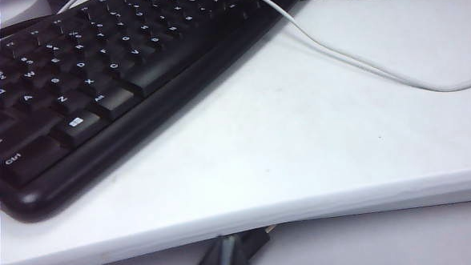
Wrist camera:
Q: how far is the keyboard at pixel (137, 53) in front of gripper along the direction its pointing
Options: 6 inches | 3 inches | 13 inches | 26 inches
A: 6 inches
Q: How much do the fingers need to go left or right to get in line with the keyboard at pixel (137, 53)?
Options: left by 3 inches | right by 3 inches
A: left by 3 inches
